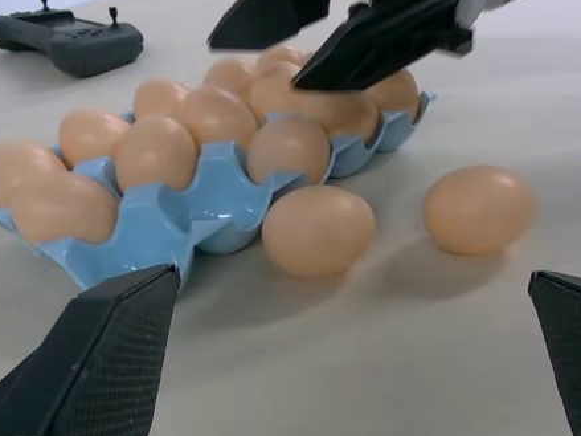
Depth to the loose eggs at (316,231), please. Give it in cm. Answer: around 21.1 centimetres
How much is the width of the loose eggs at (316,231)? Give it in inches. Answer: around 1.9 inches
